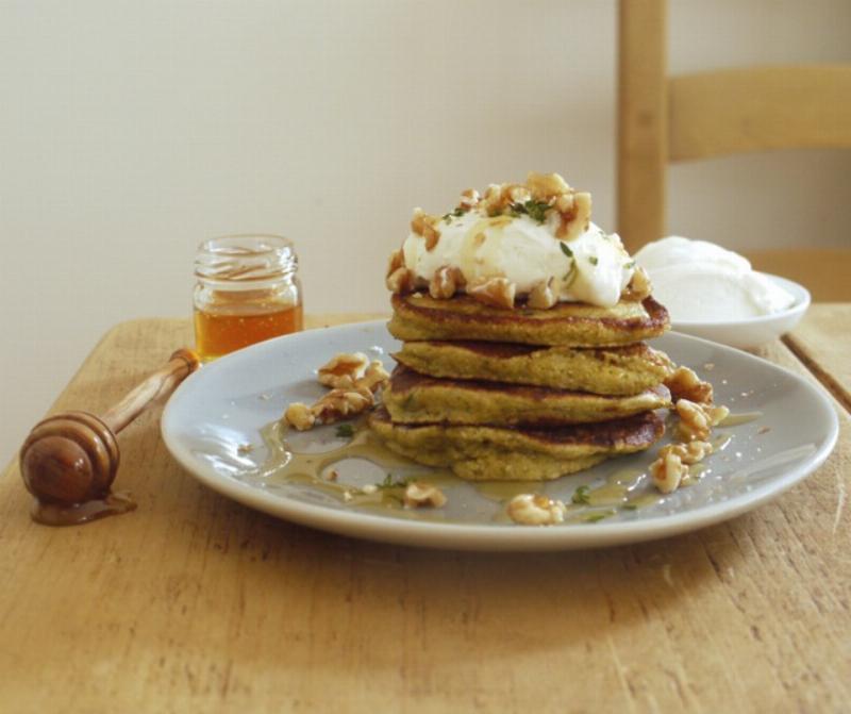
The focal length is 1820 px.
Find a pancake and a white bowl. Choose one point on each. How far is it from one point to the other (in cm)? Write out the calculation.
Pancake: pixel (516, 446), depth ≈ 65.1 cm
White bowl: pixel (752, 325), depth ≈ 85.2 cm
Offset in the image plane ≈ 13.0 cm
Depth offset = 85.2 - 65.1 = 20.1 cm
Straight-line distance = √(offset in the image plane² + depth offset²) = √(13.0² + 20.1²) = 23.9 cm
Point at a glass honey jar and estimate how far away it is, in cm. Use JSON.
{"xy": [245, 293], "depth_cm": 87.0}
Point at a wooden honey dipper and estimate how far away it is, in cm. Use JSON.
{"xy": [90, 452], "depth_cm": 64.6}
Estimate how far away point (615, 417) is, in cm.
67.1
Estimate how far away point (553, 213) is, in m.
0.680
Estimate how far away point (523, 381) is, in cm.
66.0
